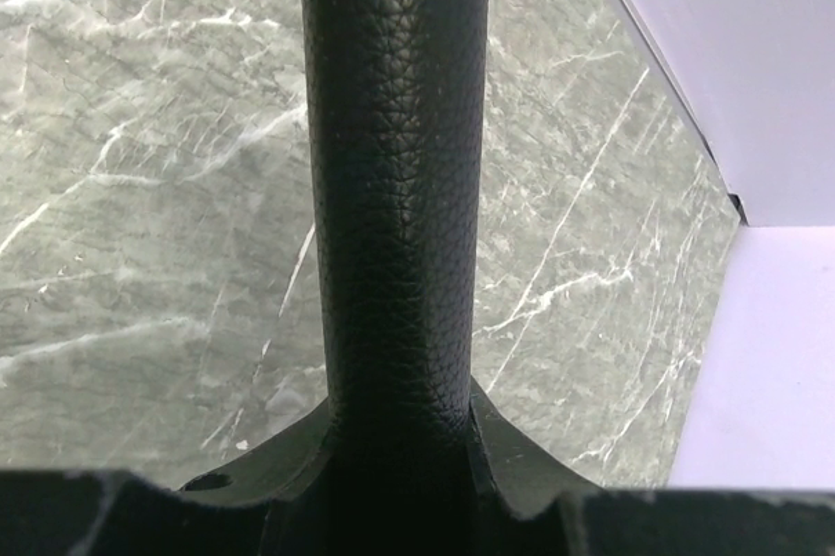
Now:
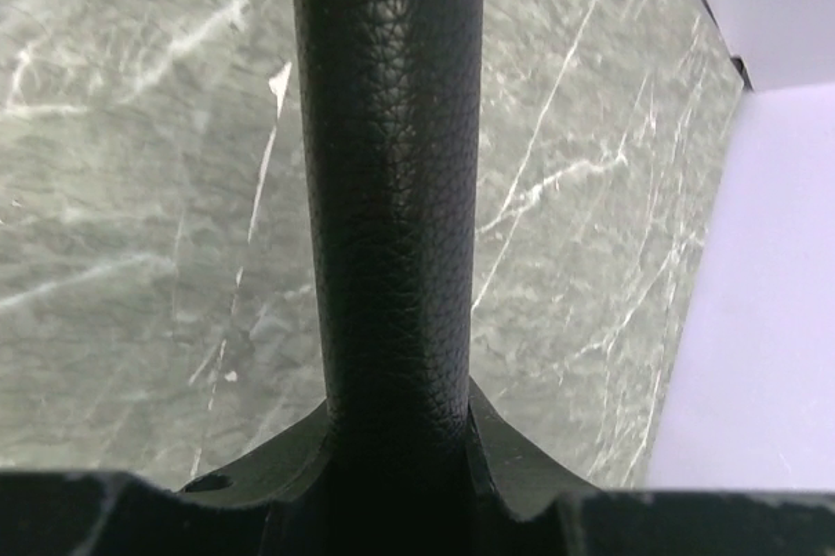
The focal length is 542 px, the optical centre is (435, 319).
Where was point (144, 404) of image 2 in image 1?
[154, 464]
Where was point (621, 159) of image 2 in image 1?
[627, 275]
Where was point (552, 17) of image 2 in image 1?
[573, 144]
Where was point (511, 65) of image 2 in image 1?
[534, 182]
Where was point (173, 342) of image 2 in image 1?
[193, 405]
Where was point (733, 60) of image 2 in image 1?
[731, 196]
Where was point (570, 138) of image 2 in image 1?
[582, 251]
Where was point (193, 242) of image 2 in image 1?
[229, 310]
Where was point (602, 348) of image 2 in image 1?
[599, 456]
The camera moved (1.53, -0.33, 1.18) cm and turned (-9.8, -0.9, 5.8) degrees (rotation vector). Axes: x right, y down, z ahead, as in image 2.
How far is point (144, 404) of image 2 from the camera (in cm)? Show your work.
Same point in image 1: (154, 464)
Lens distortion: small
With the camera's turn undone = (154, 464) rotated by (9.8, 0.9, -5.8) degrees = (185, 393)
Disparity in x = 185 - 144 = 41 px
Pixels from centre = 185 - 435 = -250 px
Depth = (focal length * move right - pixels from centre * move ahead) / disparity = (542 * 1.53 - (-250) * 1.18) / 41 = (829.26 - (-295)) / 41 = 1124.26 / 41 = 27.4 cm
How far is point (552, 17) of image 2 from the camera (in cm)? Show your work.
Same point in image 1: (573, 144)
Lens distortion: small
With the camera's turn undone = (573, 144) rotated by (9.8, 0.9, -5.8) degrees = (568, 19)
Disparity in x = 568 - 552 = 16 px
Pixels from centre = 568 - 435 = 133 px
Depth = (focal length * move right - pixels from centre * move ahead) / disparity = (542 * 1.53 - 133 * 1.18) / 16 = (829.26 - 156.94) / 16 = 672.32 / 16 = 42.0 cm
